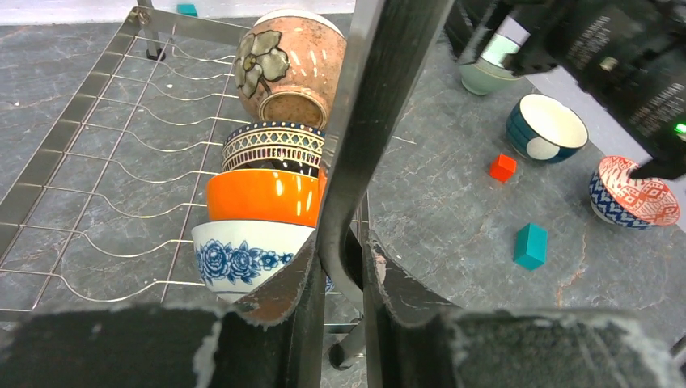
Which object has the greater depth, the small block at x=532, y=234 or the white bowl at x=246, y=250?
the small block
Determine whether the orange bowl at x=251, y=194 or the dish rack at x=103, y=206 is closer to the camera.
the orange bowl
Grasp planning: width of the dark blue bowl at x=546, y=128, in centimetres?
10.4 cm
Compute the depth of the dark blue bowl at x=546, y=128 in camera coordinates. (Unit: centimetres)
52.3 cm
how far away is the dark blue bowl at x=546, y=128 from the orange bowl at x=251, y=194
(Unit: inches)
18.7 in
